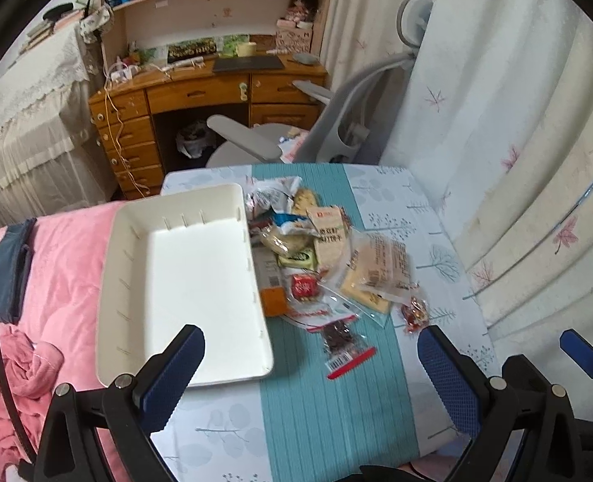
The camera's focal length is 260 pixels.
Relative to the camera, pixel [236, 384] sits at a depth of 317 millimeters.
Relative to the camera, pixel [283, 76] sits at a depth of 953 millimeters.
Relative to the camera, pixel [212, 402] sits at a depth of 295 millimeters.
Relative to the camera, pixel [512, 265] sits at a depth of 337 millimeters.
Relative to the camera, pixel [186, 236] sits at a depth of 457 millimeters.
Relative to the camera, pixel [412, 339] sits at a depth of 379 millimeters.
